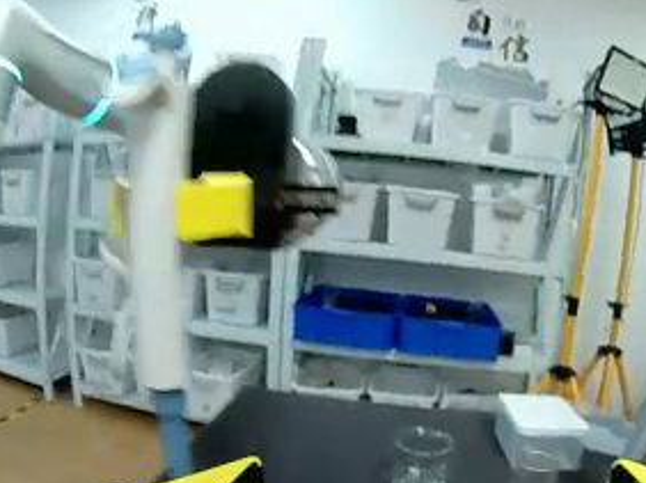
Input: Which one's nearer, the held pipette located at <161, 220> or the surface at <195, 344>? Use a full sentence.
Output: From the camera's viewpoint, the closer of the held pipette located at <161, 220> and the surface at <195, 344> is the held pipette located at <161, 220>.
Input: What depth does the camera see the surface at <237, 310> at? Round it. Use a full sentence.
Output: The z-distance from the camera to the surface at <237, 310> is 2.1 m.
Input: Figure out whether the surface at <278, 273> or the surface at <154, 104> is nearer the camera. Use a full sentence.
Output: In the comparison between the surface at <154, 104> and the surface at <278, 273>, the closer to the camera is the surface at <154, 104>.
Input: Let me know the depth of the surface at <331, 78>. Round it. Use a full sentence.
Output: The z-distance from the camera to the surface at <331, 78> is 2.3 m.
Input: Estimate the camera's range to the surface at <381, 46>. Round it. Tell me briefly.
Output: The depth of the surface at <381, 46> is 2.4 m.
